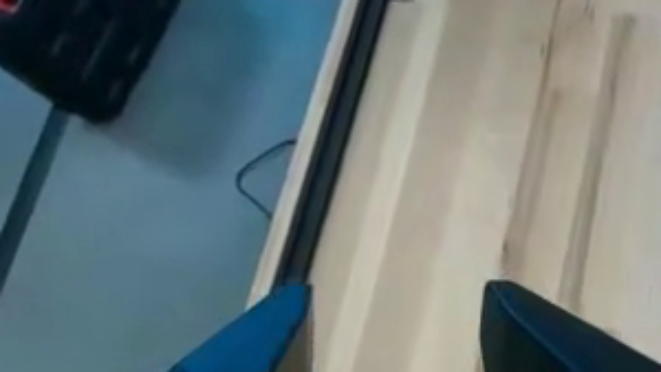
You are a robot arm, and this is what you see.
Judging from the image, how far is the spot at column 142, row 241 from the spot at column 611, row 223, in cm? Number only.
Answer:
123.5
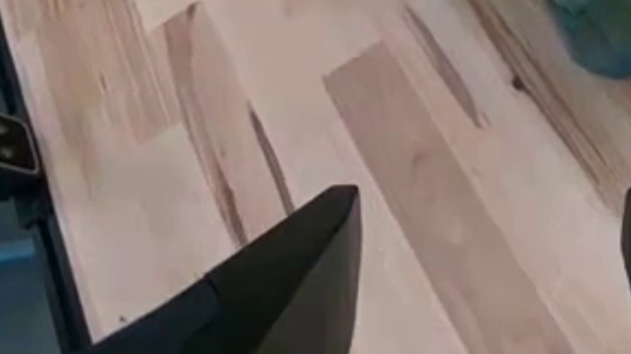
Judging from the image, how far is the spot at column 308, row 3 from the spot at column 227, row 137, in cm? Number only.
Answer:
9.7
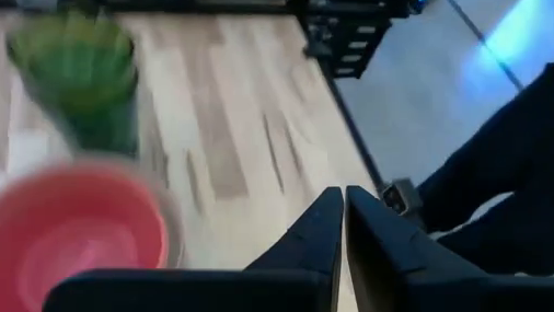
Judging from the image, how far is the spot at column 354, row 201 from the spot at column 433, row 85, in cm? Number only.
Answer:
234.4
